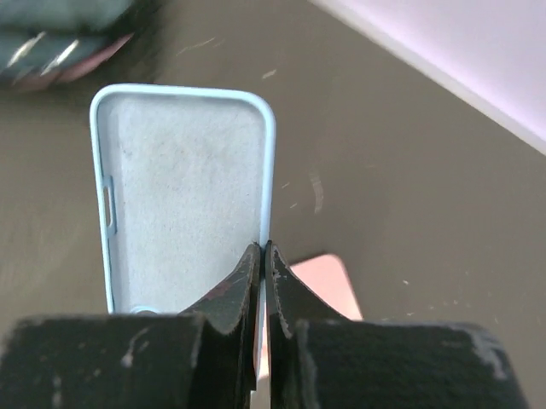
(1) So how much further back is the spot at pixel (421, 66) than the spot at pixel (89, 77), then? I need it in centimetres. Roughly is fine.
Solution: 8 centimetres.
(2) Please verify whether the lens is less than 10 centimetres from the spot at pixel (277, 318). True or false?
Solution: True.
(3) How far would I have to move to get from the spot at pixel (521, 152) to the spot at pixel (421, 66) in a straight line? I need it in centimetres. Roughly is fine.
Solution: 15 centimetres.
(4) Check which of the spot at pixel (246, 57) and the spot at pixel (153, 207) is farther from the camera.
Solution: The spot at pixel (246, 57).
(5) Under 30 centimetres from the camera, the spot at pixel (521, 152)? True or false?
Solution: False.
